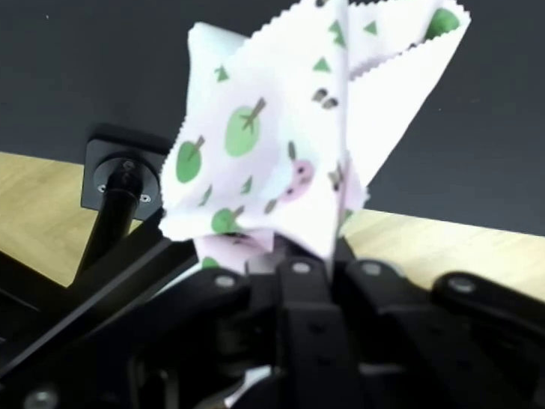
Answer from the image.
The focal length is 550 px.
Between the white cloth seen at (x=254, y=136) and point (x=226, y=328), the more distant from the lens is the white cloth seen at (x=254, y=136).
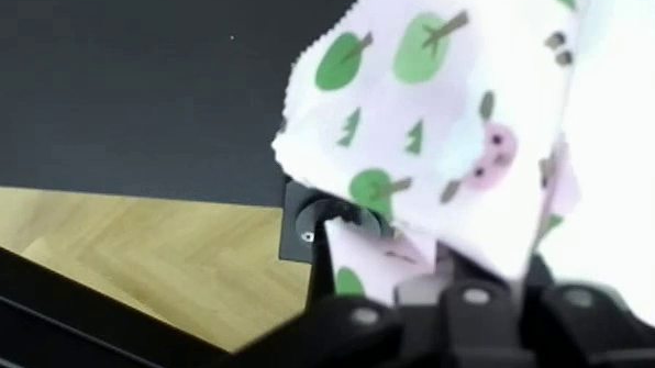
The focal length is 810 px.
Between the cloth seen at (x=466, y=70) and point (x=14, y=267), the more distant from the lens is point (x=14, y=267).
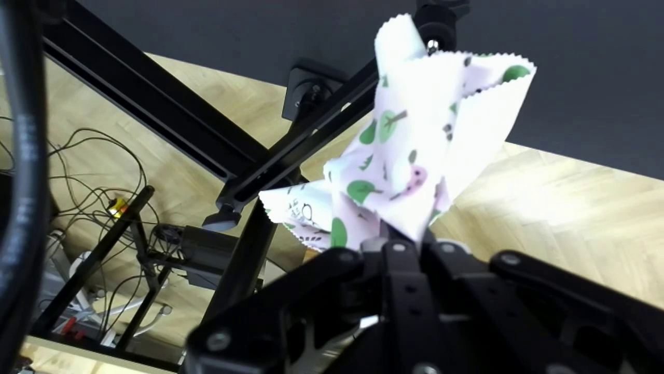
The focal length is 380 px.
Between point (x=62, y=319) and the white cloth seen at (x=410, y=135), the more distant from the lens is point (x=62, y=319).
